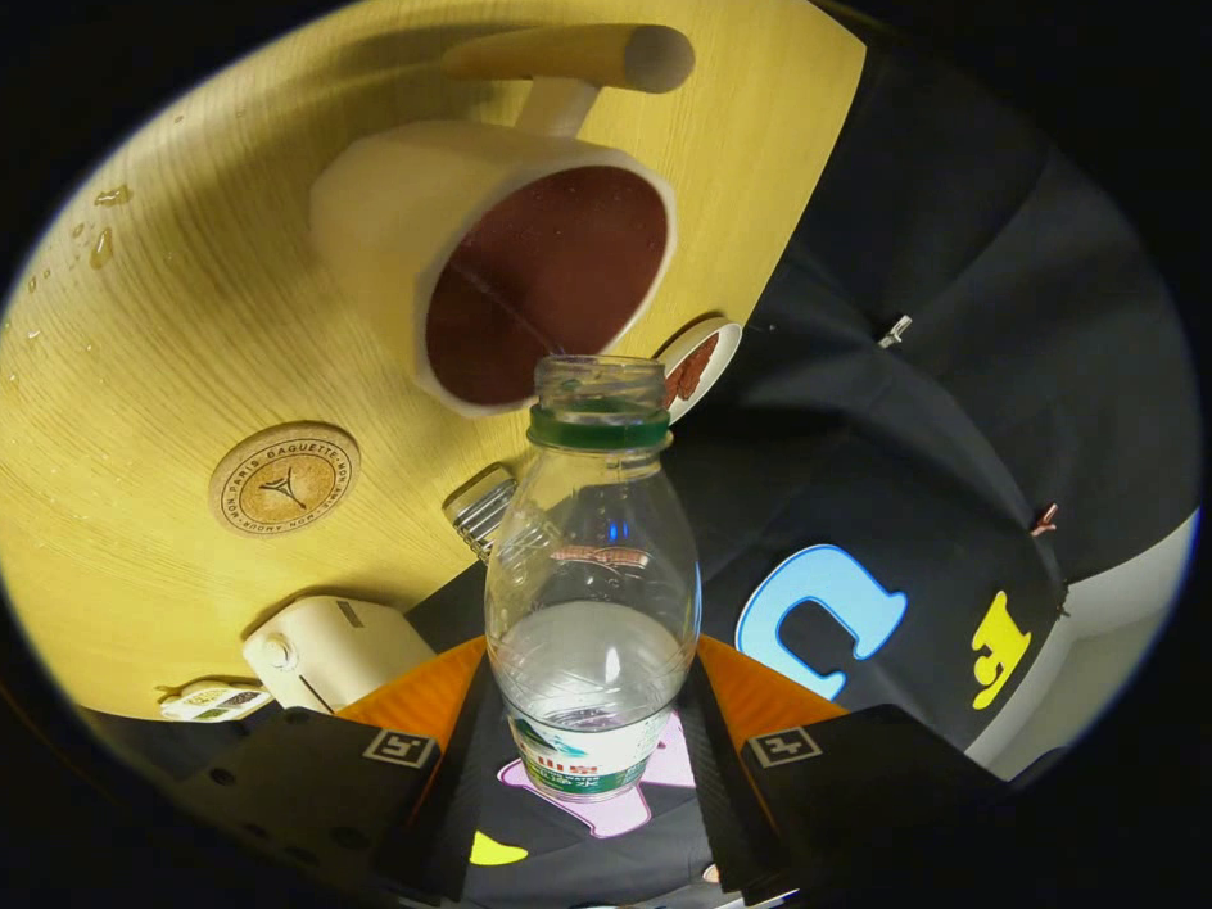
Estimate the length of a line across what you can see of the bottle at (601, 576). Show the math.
Physical size ≈ 5.4 cm
Opposite edges: (487, 576), (699, 576)
Size in pixels = 699 - 487 = 212 px
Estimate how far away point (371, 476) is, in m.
0.27
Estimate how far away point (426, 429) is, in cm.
27.9
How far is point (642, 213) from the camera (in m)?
0.09
